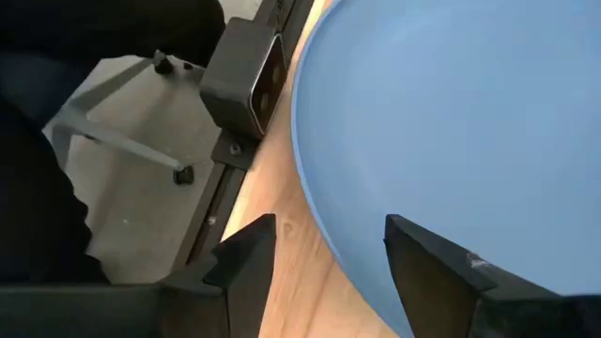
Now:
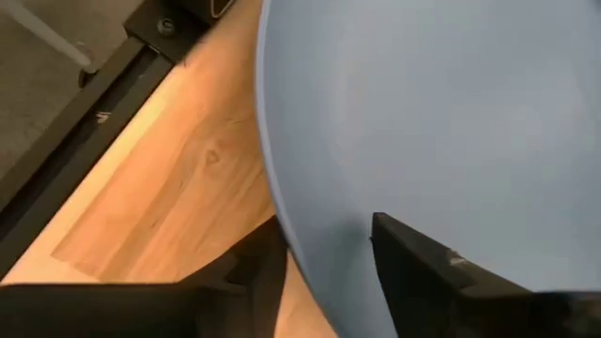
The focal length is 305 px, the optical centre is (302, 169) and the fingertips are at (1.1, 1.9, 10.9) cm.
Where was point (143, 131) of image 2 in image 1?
[239, 222]
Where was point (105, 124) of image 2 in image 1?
[215, 224]
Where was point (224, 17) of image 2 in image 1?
[269, 132]
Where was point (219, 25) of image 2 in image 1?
[266, 138]
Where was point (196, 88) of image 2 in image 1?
[264, 183]
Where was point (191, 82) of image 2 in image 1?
[259, 179]
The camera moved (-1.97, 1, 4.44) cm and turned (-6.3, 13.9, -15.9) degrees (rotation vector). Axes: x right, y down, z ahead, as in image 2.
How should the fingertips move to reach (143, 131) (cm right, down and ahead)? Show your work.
In image 1: (239, 222)
Lens distortion: small
Corrected for the turn = (239, 222) rotated by (6.3, -13.9, 15.9) degrees = (149, 160)
Shift in y = 160 - 131 = 29 px
Pixels from centre = 160 - 169 = -9 px
Depth = (focal length * move down - pixels from centre * move ahead) / shift = (305 * 1 - (-9) * 4.44) / 29 = (305 - (-39.96)) / 29 = 344.96 / 29 = 11.9 cm
Right of the camera = (x - centre x) * depth / focal length = (143 - 302) * 11.9 / 305 = -6.2 cm
Down from the camera = (y - centre y) * depth / focal length = (131 - 169) * 11.9 / 305 = -1.5 cm
Offset = (right, down, depth) - fingertips = (-6.2, -1.5, 11.9) - (1.1, 1.9, 10.9) = (-7.3, -3.4, 1.0) cm
Would the fingertips close on that exact spot? no
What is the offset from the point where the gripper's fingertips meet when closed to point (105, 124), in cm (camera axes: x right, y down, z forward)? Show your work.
In image 1: (215, 224)
Lens distortion: small
Corrected for the turn = (215, 224) rotated by (6.3, -13.9, 15.9) degrees = (121, 155)
Shift in y = 155 - 124 = 31 px
Pixels from centre = 155 - 169 = -14 px
Depth = (focal length * move down - pixels from centre * move ahead) / shift = (305 * 1 - (-14) * 4.44) / 31 = (305 - (-62.16)) / 31 = 367.16 / 31 = 11.8 cm
Right of the camera = (x - centre x) * depth / focal length = (105 - 302) * 11.8 / 305 = -7.6 cm
Down from the camera = (y - centre y) * depth / focal length = (124 - 169) * 11.8 / 305 = -1.7 cm
Offset = (right, down, depth) - fingertips = (-7.6, -1.7, 11.8) - (1.1, 1.9, 10.9) = (-8.7, -3.6, 0.9) cm
Would the fingertips close on that exact spot? no
